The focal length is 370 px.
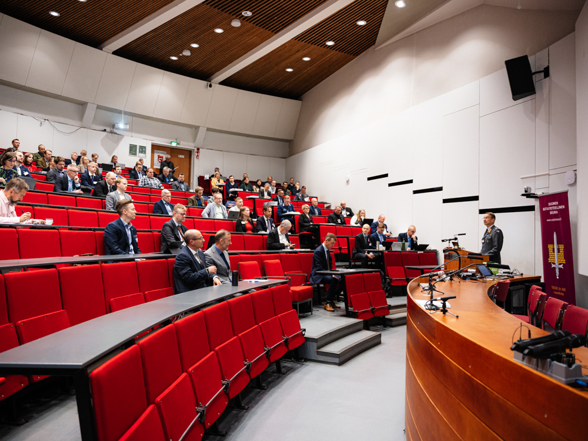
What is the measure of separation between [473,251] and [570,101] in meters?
2.59

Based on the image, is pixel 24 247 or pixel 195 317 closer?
pixel 195 317

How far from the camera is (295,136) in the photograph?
12.8m

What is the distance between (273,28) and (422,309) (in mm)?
8182

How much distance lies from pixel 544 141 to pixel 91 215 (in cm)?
625

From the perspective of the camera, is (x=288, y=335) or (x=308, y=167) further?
(x=308, y=167)

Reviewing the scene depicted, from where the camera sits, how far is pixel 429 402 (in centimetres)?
146

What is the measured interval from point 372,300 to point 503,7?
18.5 ft

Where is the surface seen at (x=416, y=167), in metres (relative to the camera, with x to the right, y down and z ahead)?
(2.58, -1.13, 7.93)

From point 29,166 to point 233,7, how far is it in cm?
487

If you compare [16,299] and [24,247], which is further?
[24,247]

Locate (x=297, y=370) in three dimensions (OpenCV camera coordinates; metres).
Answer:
(0.03, 1.29, 3.18)

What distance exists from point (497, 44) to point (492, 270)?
442 centimetres

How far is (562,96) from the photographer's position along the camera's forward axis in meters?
5.40

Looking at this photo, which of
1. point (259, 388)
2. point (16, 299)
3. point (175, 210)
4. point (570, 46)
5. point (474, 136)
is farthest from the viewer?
point (474, 136)

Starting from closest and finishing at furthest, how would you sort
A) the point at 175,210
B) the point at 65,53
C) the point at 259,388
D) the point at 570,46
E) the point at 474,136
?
the point at 259,388
the point at 175,210
the point at 570,46
the point at 474,136
the point at 65,53

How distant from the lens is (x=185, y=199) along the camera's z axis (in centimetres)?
748

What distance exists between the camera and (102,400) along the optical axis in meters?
1.06

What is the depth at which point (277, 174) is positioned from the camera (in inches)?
514

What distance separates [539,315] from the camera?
2750mm

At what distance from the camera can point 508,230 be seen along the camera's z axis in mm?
6039

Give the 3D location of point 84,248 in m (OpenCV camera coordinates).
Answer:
(-1.90, 0.25, 3.32)

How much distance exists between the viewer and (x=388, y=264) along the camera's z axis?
6190 mm
